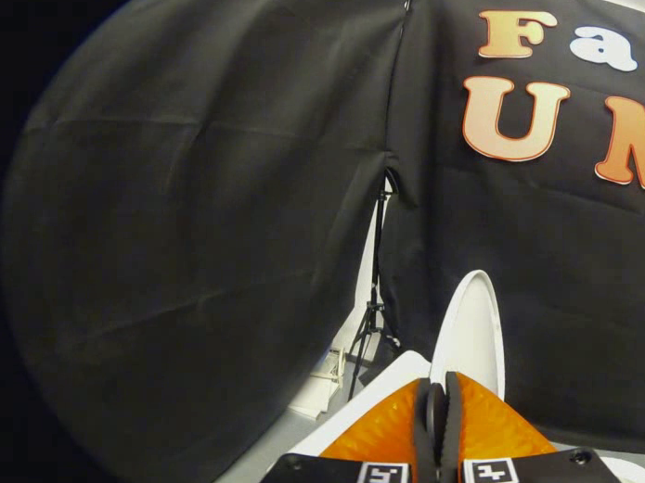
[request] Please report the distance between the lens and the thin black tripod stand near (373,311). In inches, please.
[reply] 48.0 in
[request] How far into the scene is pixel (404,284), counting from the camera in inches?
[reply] 45.4 in
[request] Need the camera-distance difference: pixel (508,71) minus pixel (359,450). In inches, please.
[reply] 25.8 in
